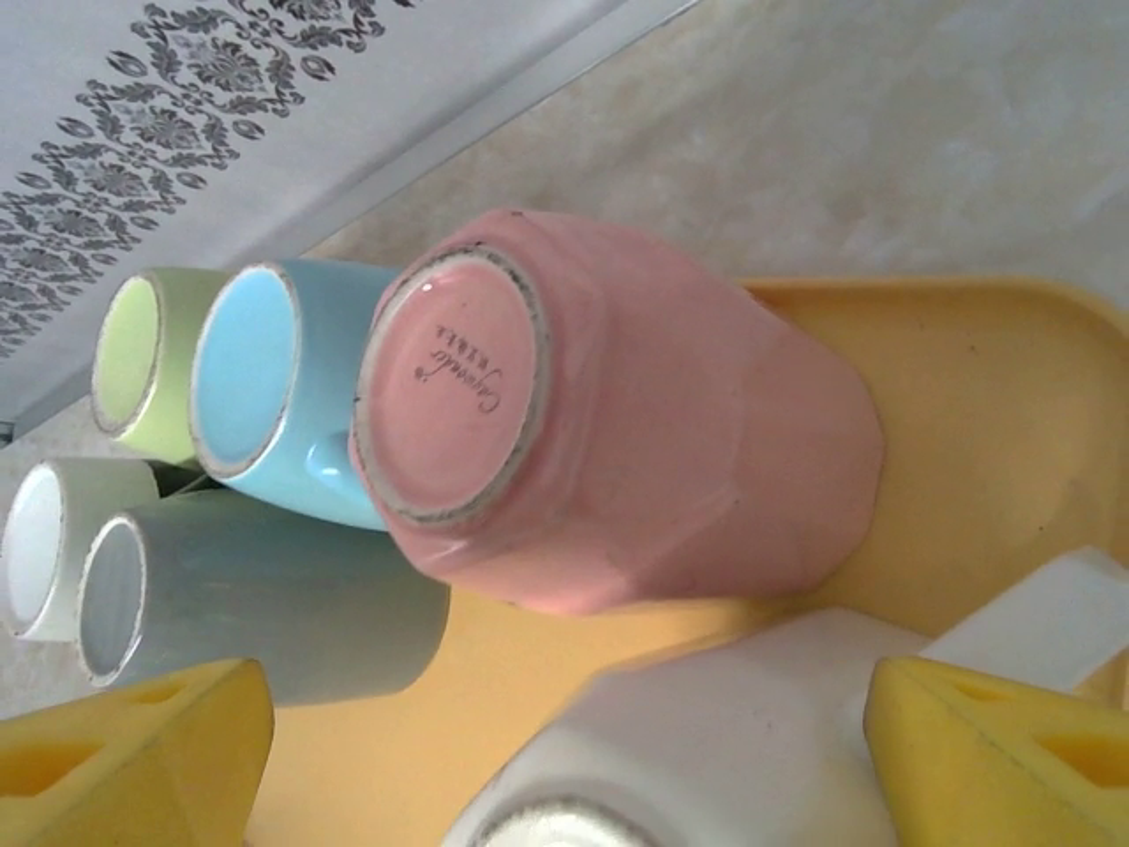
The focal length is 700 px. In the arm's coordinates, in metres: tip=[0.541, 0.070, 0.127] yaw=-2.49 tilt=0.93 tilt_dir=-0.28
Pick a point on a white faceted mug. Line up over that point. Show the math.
White faceted mug: pixel (759, 731)
Spot straight below the gripper: (587, 690)
Error right in the picture ≈ 0.021 m
Error up in the picture ≈ -0.004 m
Picture right, in the arm's axes = (cos(yaw), sin(yaw)) = (cos(-2.49), sin(-2.49)) = (-0.795, -0.606)
Picture up, in the arm's axes = (-sin(yaw), cos(yaw)) = (0.606, -0.795)
Move = error right × picture right + error up × picture up = 0.021 × (-0.795, -0.606) + (-0.004) × (0.606, -0.795) = (-0.019, -0.010) m
Target = tip + move = (0.541, 0.070) + (-0.019, -0.010) = (0.522, 0.060) m
Length of the move = √((-0.019)² + (-0.010)²) = 0.021 m
Lined up already (within 0.02 m)? 0.021 ≥ 0.02, so no
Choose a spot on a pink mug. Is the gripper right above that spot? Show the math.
Pink mug: pixel (618, 426)
Spot straight below the gripper: (587, 690)
Error right in the picture ≈ 0.006 m
Error up in the picture ≈ 0.037 m
Picture right, in the arm's axes = (cos(yaw), sin(yaw)) = (cos(-2.49), sin(-2.49)) = (-0.795, -0.606)
Picture up, in the arm's axes = (-sin(yaw), cos(yaw)) = (0.606, -0.795)
Move = error right × picture right + error up × picture up = 0.006 × (-0.795, -0.606) + 0.037 × (0.606, -0.795) = (0.018, -0.033) m
Target = tip + move = (0.541, 0.070) + (0.018, -0.033) = (0.559, 0.037) m
Length of the move = √(0.018² + (-0.033)²) = 0.038 m
Lined up (within 0.02 m)? 0.038 ≥ 0.02, so no
